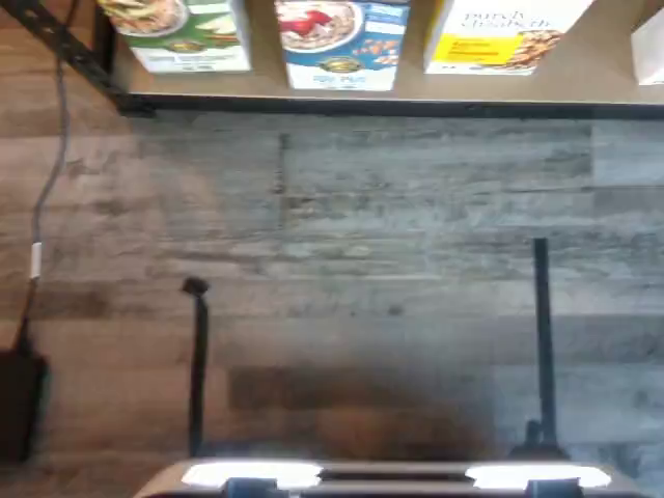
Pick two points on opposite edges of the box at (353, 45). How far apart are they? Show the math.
True span ≈ 12.4 cm
Edge pixels: (282, 45), (400, 45)
Span in pixels = 400 - 282 = 118 px
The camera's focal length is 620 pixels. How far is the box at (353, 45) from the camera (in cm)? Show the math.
Depth = focal length · true span / span in pixels = 620 · 12.4 / 118 = 65.2 cm
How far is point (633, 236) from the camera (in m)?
0.848
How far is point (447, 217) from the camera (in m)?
0.850
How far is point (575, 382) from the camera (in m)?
0.837
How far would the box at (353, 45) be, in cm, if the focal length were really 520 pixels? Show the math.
Depth = focal length · true span / span in pixels = 520 · 12.4 / 118 = 54.6 cm
